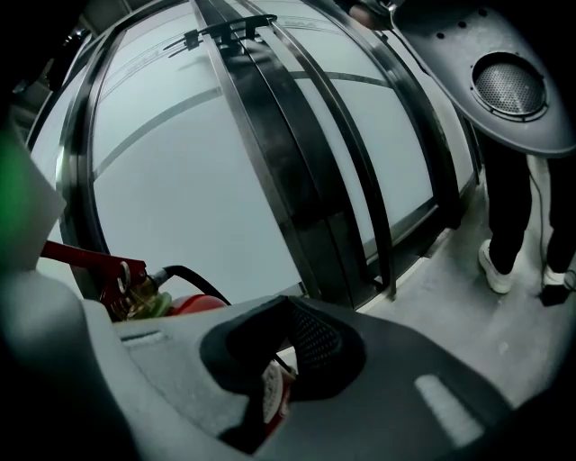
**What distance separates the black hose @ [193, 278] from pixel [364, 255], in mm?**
roughly 462 mm

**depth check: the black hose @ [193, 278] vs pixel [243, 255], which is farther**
Pixel [243, 255] is further away.

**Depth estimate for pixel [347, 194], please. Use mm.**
Its depth is about 387 mm.

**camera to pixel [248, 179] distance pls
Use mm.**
Depth: 326 mm.

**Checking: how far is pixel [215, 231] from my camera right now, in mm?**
Around 322 mm.

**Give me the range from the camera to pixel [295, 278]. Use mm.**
The depth is 379 mm.

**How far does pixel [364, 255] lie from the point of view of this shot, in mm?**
The camera is 420 mm from pixel [364, 255].

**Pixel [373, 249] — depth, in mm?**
Roughly 431 mm.

